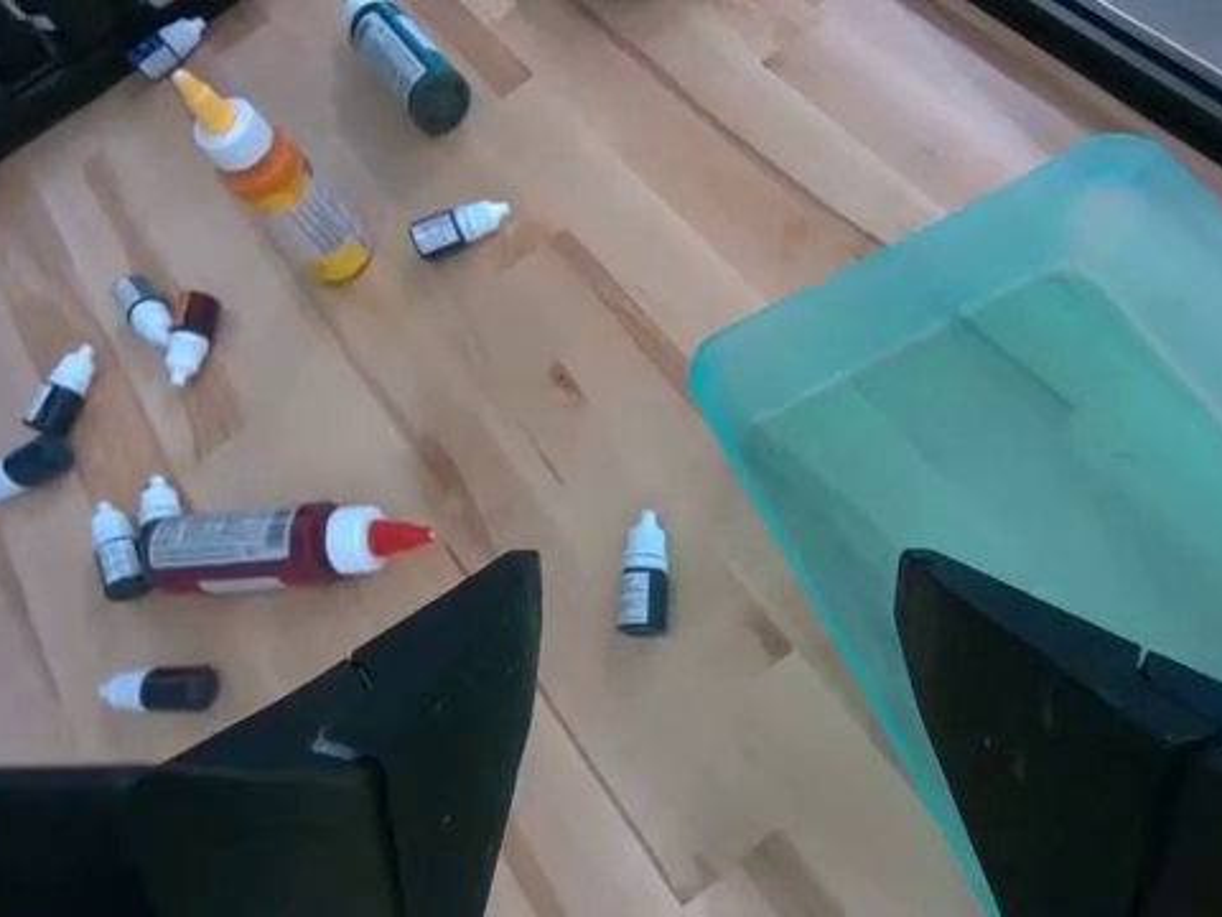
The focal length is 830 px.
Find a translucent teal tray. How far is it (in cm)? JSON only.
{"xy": [1060, 398], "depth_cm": 33.1}
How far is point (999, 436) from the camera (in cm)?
33.0
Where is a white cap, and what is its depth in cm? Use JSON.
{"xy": [647, 538], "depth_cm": 32.5}
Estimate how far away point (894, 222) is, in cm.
37.6
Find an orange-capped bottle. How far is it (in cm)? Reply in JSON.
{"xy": [250, 151], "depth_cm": 34.1}
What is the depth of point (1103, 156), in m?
0.36
